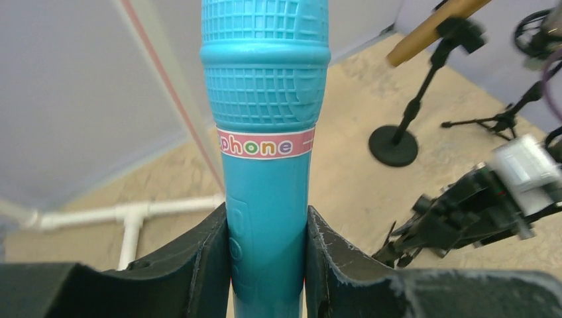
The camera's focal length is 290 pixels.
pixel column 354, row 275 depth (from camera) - 6.4cm
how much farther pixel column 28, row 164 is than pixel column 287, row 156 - 42.8cm
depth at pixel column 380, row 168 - 62.4cm
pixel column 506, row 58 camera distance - 67.4cm
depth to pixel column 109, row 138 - 58.4cm
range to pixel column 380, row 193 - 59.4cm
